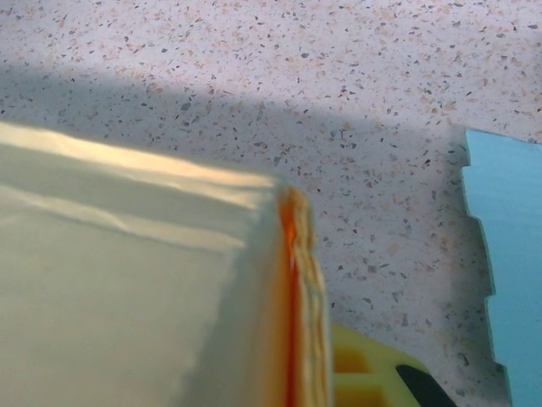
The depth of pixel (69, 370) is 10.3 cm.
As the crow flies, pixel (69, 370) to pixel (417, 179) is 14.1 cm.
Measured point to point, pixel (8, 248) and pixel (437, 361) are 16.6 cm apart.
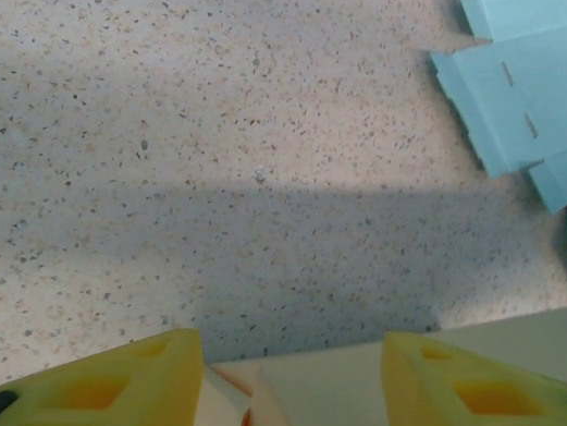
The depth of pixel (93, 314) is 19.8 cm.
As the crow flies, pixel (9, 401) to pixel (448, 55) is 32.9 cm.
Measured point to point, pixel (217, 251) and pixel (362, 55) are 16.5 cm apart.
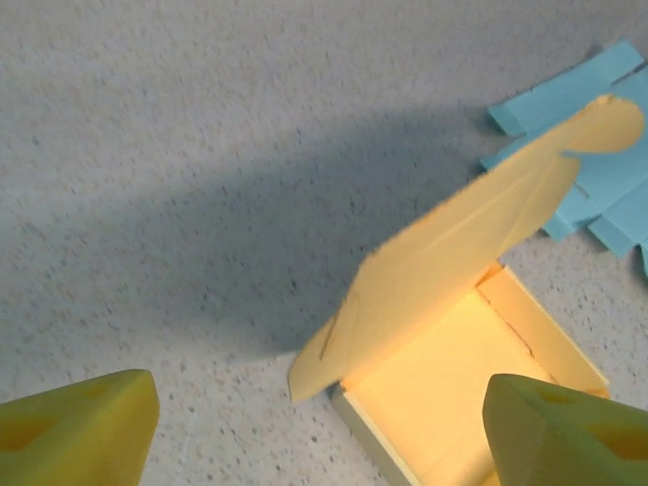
The depth of pixel (403, 186) is 37.1 cm.
As the crow flies, pixel (507, 444) to pixel (105, 173) is 33.3 cm.
Measured point to point, pixel (328, 21) and pixel (315, 32) are 2.4 cm apart.
